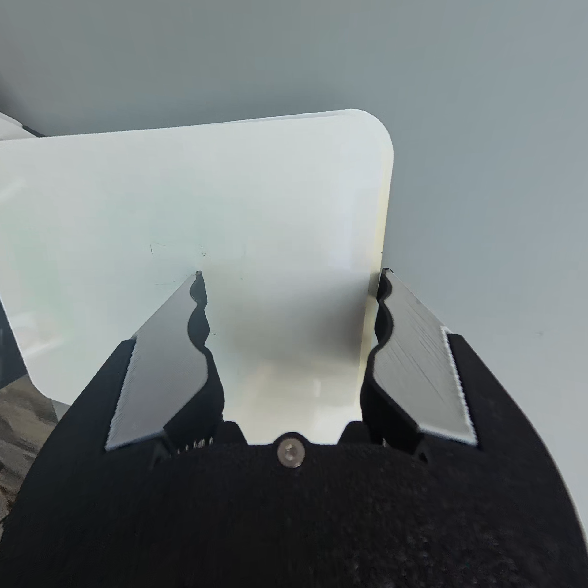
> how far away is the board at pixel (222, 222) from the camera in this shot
0.139 m.
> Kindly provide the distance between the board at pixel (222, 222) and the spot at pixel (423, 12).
0.137 m.
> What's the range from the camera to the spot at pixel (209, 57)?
0.147 m.
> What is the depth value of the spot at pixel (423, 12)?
0.114 m.
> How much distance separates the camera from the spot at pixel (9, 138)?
0.178 m.
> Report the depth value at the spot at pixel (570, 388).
0.143 m.
